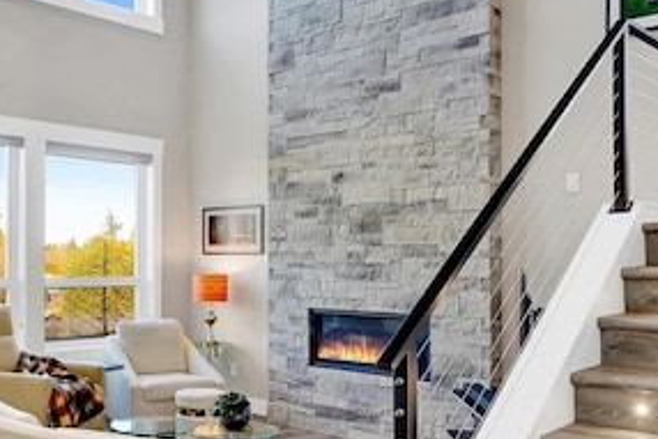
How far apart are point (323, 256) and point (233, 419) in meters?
2.48

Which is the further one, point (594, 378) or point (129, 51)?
point (129, 51)

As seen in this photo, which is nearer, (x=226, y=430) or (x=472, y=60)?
(x=226, y=430)

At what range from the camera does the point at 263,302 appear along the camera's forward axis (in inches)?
257

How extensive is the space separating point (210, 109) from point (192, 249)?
136 cm

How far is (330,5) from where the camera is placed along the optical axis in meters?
6.15

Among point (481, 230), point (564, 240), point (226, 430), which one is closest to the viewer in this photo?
point (481, 230)

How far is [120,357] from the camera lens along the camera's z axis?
18.2 feet

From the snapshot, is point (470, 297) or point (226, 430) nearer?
point (226, 430)

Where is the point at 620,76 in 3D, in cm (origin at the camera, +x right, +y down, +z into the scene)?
(121, -60, 358)

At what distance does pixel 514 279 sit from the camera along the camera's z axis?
17.4 ft

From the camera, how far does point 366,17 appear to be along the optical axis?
5.95m

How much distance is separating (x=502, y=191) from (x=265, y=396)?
14.1 feet

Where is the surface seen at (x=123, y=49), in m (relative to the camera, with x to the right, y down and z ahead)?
(-1.88, -1.55, 6.58)

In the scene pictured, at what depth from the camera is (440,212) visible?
216 inches

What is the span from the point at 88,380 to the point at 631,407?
11.6 ft

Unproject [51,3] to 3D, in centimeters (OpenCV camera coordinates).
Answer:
(-232, -181, 597)

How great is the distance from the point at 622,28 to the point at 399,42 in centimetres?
228

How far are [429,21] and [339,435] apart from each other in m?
3.17

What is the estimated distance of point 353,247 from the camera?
19.4 feet

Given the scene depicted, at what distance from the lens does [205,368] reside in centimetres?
581

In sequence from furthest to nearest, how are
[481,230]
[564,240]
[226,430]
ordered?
[564,240] → [226,430] → [481,230]

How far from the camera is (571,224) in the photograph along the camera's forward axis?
5154 mm
